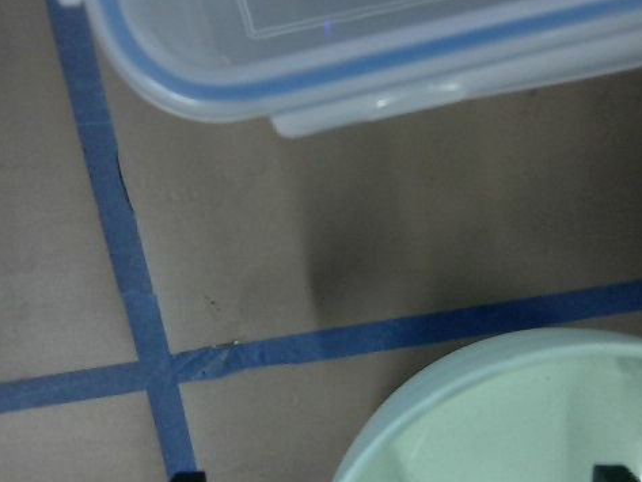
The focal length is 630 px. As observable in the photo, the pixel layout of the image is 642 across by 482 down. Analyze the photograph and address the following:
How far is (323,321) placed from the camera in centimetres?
19.5

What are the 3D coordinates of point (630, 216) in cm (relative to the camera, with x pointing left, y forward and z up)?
(-9.4, 18.8, 0.7)

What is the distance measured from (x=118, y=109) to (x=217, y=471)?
11.8 centimetres

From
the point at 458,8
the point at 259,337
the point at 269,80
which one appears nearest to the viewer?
the point at 269,80

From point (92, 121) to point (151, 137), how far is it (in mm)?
17

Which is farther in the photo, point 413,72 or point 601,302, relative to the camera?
point 601,302

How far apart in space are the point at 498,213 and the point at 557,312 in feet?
0.123

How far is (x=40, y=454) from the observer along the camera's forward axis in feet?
0.674

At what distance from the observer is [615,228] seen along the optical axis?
18.8cm

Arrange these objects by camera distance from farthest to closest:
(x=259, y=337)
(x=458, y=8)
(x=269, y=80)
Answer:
(x=259, y=337), (x=458, y=8), (x=269, y=80)

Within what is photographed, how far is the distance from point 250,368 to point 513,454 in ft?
0.293

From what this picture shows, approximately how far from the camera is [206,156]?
185mm

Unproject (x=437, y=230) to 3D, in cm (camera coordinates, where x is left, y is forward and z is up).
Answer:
(-3.5, 18.9, 0.3)

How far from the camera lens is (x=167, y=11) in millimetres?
104

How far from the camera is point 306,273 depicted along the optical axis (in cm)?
19.2

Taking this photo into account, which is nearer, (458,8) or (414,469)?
(458,8)

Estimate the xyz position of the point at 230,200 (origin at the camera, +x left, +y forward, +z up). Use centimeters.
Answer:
(2.7, 18.8, 1.2)

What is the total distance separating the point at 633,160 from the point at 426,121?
6.3 cm

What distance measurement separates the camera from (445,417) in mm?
197

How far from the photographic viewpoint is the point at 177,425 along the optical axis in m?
0.203

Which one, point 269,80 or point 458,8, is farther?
point 458,8

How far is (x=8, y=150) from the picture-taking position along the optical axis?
0.607ft

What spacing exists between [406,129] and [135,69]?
0.313ft
